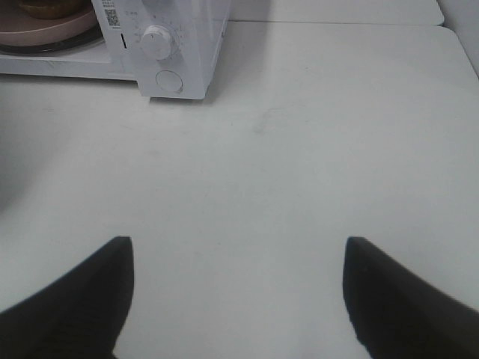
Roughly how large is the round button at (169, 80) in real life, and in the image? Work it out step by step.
True size ≈ 3.6 cm
Endpoints: (155, 78), (182, 83)
Size in pixels = √((182 - 155)² + (83 - 78)²) = 27 px
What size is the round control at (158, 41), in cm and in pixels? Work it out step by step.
True size ≈ 4.0 cm
Endpoints: (146, 54), (169, 31)
Size in pixels = √((169 - 146)² + (54 - 31)²) = 33 px
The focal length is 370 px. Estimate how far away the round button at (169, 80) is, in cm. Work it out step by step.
Distance = focal length · true size / size in pixels = 370 · 3.6 / 27 = 49.3 cm
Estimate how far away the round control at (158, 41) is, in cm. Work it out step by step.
Distance = focal length · true size / size in pixels = 370 · 4.0 / 33 = 44.8 cm
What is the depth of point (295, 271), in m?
0.366
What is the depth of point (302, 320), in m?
0.335
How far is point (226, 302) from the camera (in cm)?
34.8
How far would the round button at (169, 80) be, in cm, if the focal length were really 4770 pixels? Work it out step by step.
Distance = focal length · true size / size in pixels = 4770 · 3.6 / 27 = 636.0 cm
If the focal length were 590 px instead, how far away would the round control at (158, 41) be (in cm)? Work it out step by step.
Distance = focal length · true size / size in pixels = 590 · 4.0 / 33 = 71.5 cm
